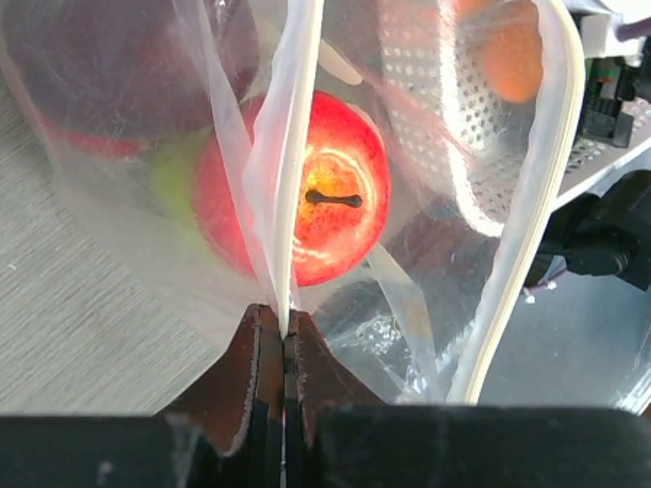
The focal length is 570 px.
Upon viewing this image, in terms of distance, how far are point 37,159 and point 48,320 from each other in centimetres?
9.4

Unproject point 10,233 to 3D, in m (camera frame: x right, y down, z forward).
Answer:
(-0.170, -0.006, 0.297)

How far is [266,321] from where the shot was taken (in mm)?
128

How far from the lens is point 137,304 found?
0.354 metres

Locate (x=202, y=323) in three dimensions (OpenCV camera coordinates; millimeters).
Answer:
(-84, 54, 386)

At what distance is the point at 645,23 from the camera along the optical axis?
274 mm

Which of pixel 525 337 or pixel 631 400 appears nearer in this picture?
pixel 525 337

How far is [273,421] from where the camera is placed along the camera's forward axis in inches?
3.46

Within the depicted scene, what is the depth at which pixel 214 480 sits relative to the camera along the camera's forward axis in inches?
1.77

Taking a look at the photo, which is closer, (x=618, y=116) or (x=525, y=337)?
(x=618, y=116)

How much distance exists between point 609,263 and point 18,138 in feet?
1.414

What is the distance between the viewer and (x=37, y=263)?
12.20 inches

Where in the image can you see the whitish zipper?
(302, 112)

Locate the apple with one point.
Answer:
[314,192]

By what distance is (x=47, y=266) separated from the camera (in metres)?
0.314

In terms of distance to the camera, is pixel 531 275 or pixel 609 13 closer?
pixel 609 13

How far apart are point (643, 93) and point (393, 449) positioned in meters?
0.357

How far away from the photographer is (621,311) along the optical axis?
2.562ft

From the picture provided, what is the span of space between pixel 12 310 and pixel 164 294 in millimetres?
90
